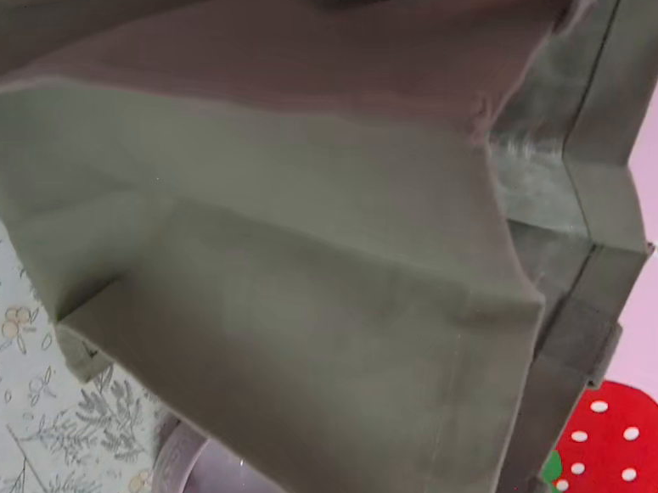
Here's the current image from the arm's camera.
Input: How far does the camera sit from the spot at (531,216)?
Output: 32.9 cm.
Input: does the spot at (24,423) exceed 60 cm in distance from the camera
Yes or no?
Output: No.
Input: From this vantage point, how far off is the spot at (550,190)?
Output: 30.5 cm.
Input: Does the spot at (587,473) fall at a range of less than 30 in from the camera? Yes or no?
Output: Yes.
